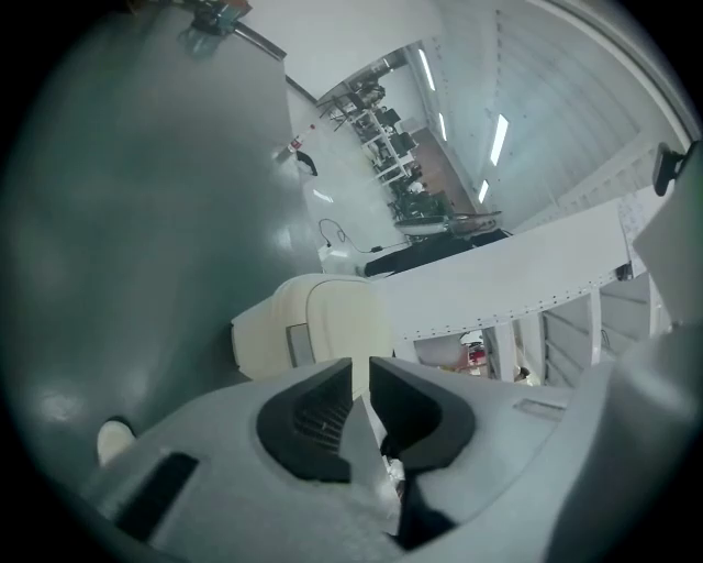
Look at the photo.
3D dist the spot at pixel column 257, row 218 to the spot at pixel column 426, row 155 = 255.3 inches
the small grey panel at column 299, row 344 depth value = 7.6 inches
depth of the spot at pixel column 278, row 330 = 7.9 inches
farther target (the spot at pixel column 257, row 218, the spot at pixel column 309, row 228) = the spot at pixel column 309, row 228
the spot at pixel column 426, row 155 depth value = 185.9 inches
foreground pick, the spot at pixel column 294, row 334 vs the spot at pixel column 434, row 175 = the spot at pixel column 294, row 334
